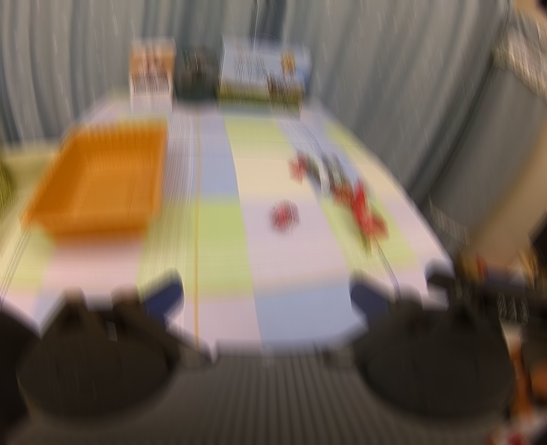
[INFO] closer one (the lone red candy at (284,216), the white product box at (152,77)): the lone red candy
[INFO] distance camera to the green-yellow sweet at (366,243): 15.8 inches
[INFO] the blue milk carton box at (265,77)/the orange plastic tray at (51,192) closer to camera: the orange plastic tray
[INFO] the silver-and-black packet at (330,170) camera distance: 20.7 inches
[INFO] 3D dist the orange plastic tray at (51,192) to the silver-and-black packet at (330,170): 21.0 inches
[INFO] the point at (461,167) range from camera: 42.8 inches
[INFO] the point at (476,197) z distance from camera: 41.3 inches
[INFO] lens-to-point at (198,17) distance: 28.5 inches
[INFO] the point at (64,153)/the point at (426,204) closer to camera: the point at (64,153)
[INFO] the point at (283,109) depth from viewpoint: 31.1 inches
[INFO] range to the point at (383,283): 13.9 inches
